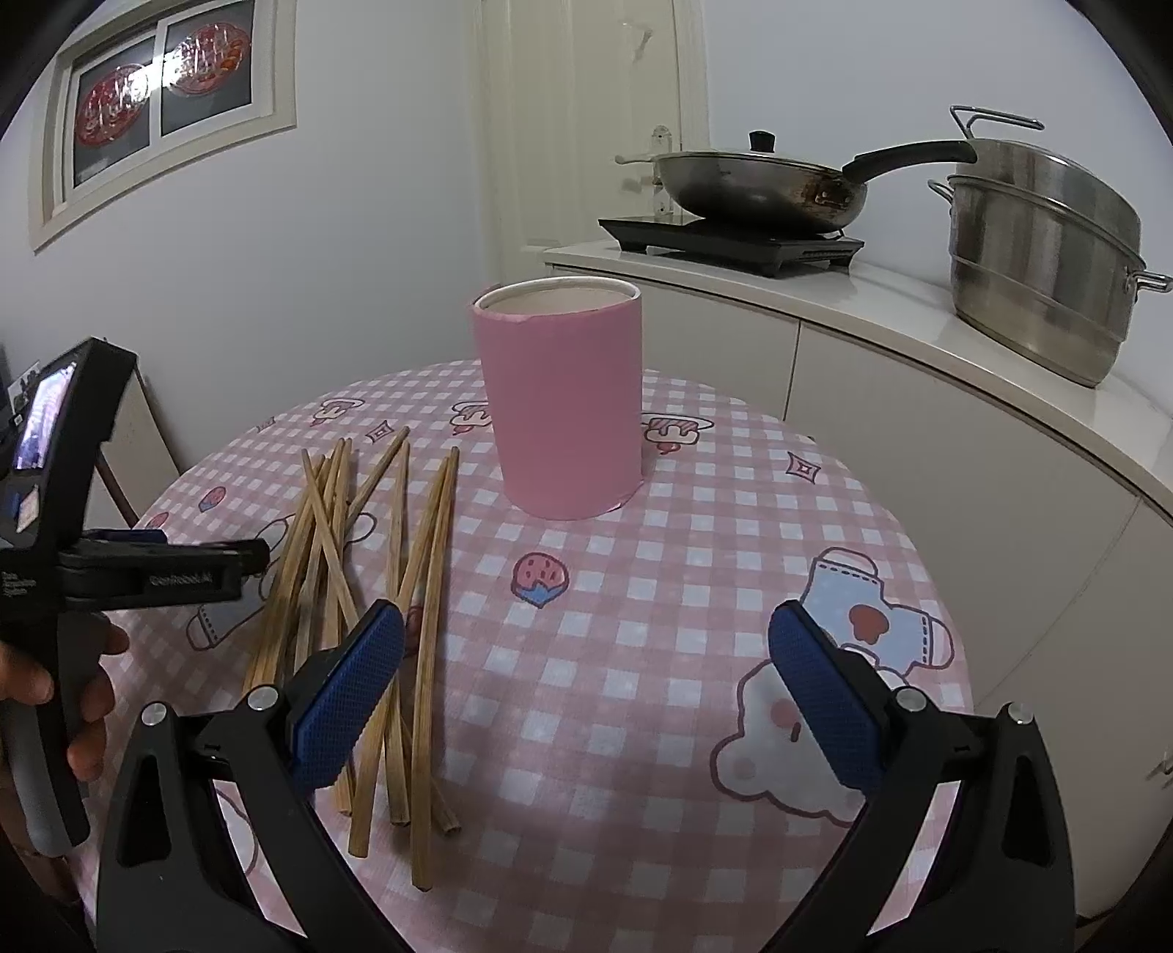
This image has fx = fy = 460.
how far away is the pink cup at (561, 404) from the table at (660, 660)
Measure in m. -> 0.116 m.
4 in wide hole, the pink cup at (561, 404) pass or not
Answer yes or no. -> Yes.
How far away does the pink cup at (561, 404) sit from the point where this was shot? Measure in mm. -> 198 mm.
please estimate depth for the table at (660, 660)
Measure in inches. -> 6.5 in.
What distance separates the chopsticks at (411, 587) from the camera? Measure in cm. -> 19.8 cm.
